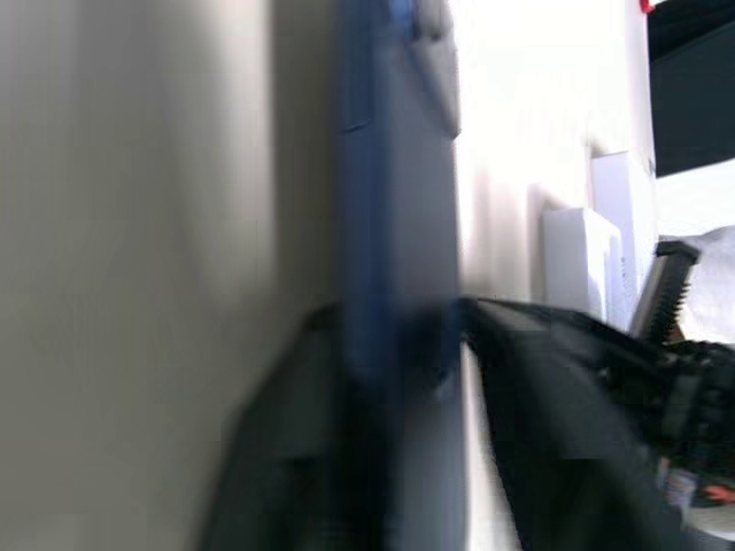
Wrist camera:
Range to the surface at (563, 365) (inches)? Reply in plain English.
In camera coordinates, the surface at (563, 365) has a depth of 2.6 inches.
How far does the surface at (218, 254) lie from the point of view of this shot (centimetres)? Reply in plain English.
In this image, the depth of the surface at (218, 254) is roughly 8.2 centimetres.
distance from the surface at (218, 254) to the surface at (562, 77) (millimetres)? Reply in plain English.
The surface at (218, 254) and the surface at (562, 77) sit about 257 millimetres from each other.
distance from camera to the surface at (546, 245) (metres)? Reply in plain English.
In this image, the depth of the surface at (546, 245) is roughly 0.226 metres.
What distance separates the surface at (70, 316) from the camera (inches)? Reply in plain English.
In camera coordinates, the surface at (70, 316) has a depth of 2.5 inches.
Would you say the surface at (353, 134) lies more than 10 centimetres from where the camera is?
no
